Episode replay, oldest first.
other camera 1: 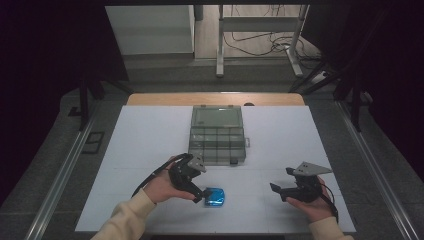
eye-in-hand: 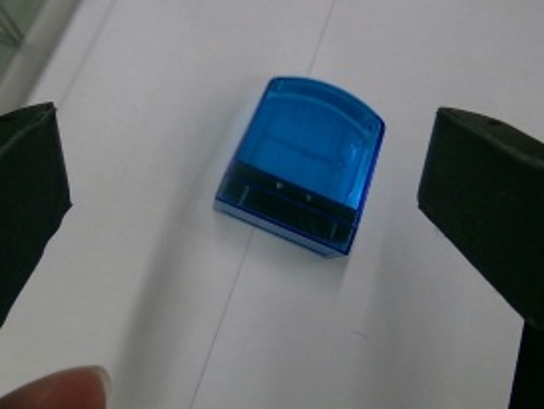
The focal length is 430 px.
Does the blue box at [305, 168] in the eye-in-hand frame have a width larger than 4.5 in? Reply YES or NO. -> NO
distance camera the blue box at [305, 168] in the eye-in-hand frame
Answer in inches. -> 6.2
